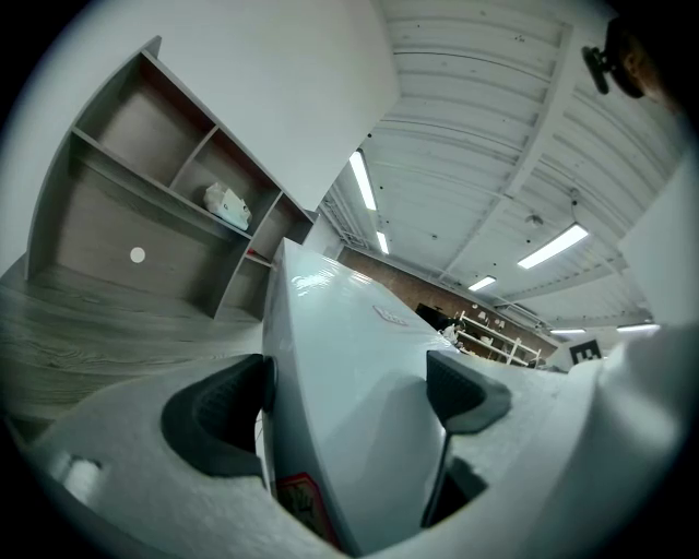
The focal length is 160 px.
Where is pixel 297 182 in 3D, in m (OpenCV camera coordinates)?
(-0.253, -0.464, 0.727)

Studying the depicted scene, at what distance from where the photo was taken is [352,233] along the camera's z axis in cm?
515.5

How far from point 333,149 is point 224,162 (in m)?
0.623

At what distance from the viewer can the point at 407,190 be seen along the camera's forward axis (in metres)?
2.412

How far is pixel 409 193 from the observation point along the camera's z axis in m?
2.466

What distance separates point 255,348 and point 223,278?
0.942 feet

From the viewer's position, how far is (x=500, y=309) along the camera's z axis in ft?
13.101

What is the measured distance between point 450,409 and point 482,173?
2.353 meters

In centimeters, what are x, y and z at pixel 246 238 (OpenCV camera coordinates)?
(-37.7, -14.2, 54.1)

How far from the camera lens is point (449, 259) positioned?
3.774 metres

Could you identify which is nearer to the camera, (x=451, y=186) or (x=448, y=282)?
(x=451, y=186)

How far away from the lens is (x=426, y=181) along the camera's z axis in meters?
2.039

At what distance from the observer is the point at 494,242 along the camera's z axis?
2.299 meters

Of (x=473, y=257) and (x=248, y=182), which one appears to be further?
(x=473, y=257)

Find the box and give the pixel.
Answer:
(340, 372)

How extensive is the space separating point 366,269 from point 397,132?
4.247 metres

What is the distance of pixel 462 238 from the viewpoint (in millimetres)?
2772

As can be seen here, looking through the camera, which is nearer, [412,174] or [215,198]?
[215,198]
